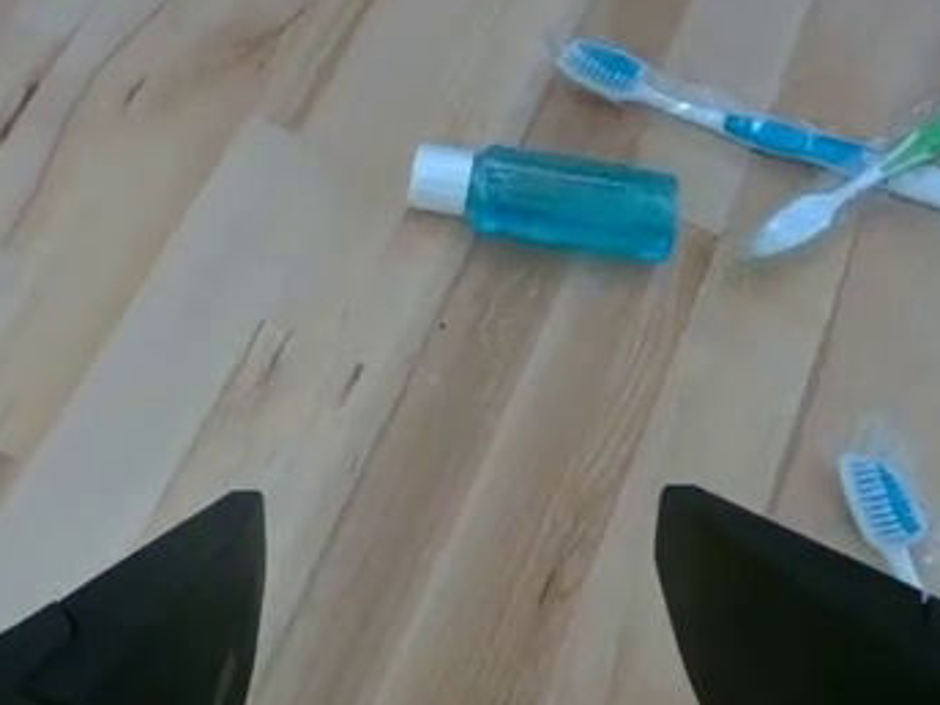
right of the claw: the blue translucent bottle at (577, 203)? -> yes
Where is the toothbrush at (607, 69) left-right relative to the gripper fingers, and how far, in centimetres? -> right 6.7 cm
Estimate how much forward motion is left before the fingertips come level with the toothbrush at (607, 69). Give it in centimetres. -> roughly 23.9 cm
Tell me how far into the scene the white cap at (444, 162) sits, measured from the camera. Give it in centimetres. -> roughly 30.2 cm
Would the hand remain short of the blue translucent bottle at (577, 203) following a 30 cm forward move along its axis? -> no
